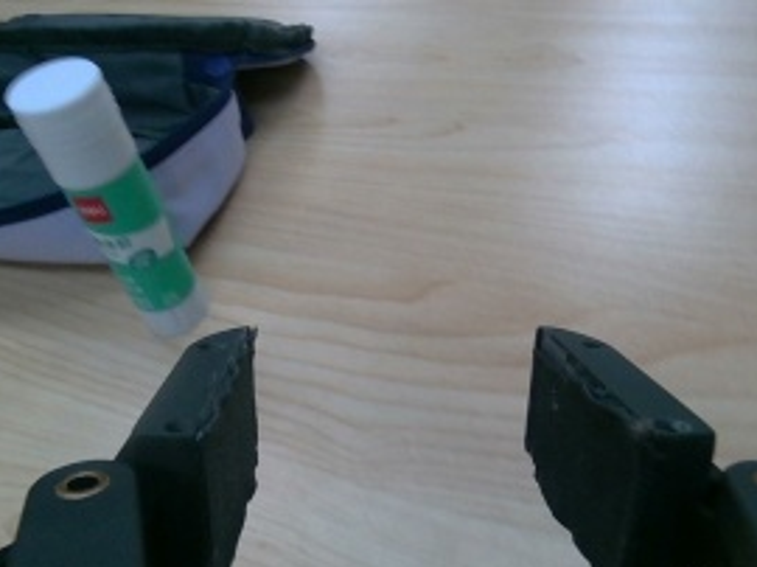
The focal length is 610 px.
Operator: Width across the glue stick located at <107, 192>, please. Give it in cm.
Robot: 2.4 centimeters
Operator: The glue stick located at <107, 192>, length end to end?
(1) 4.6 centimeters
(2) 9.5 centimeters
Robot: (2)
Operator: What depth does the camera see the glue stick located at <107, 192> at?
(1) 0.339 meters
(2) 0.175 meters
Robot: (2)
